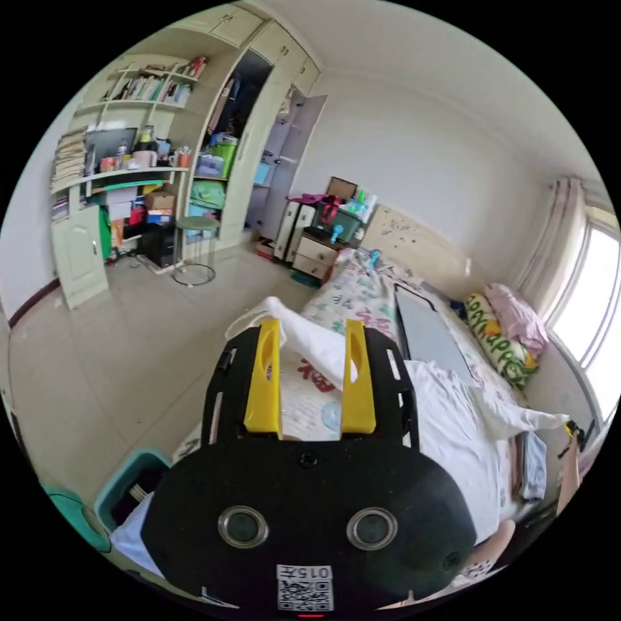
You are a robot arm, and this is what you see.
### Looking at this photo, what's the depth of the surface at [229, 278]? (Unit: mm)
roughly 2009 millimetres

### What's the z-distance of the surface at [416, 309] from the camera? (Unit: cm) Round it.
roughly 148 centimetres

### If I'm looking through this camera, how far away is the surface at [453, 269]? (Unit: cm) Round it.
roughly 223 centimetres

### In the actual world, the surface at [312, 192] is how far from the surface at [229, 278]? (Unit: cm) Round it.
roughly 188 centimetres

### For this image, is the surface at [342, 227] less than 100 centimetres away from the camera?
no

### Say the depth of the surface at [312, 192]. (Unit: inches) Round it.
roughly 98 inches

